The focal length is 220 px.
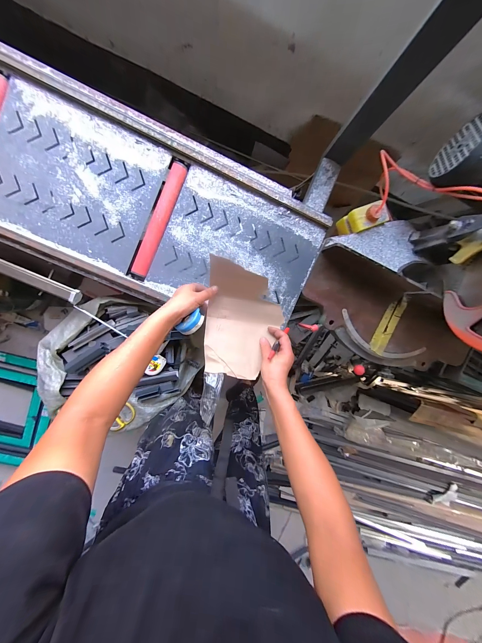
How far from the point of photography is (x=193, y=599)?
18.7cm

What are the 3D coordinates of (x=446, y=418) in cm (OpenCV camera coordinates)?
(119.3, 56.2, 129.2)

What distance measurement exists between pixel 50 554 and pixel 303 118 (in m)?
1.242

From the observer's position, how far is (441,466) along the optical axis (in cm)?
156.9

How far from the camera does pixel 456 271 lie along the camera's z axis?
589mm

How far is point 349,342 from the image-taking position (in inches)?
26.54

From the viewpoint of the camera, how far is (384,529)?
1.502 metres

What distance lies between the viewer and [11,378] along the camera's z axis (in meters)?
1.160

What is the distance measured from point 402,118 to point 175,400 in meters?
1.210

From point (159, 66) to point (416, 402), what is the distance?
1.990 meters

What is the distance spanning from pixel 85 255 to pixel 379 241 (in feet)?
2.614

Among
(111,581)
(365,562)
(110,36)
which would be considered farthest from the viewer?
(110,36)

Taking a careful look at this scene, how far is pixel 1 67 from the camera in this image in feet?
1.689

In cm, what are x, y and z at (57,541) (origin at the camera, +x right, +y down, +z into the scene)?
(-14.5, 17.4, 17.7)

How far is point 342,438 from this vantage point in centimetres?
143.8

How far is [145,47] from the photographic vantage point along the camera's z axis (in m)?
0.868

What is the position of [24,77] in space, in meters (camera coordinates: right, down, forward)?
(-0.506, -0.568, 0.520)

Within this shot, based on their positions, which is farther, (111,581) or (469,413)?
(469,413)

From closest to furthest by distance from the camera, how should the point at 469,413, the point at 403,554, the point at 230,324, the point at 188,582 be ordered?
the point at 188,582, the point at 230,324, the point at 469,413, the point at 403,554

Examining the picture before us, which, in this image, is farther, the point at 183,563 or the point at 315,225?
the point at 315,225

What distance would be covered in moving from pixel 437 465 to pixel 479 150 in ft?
6.469

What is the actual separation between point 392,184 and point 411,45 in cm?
88.5

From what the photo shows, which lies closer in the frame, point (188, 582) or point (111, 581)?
point (111, 581)
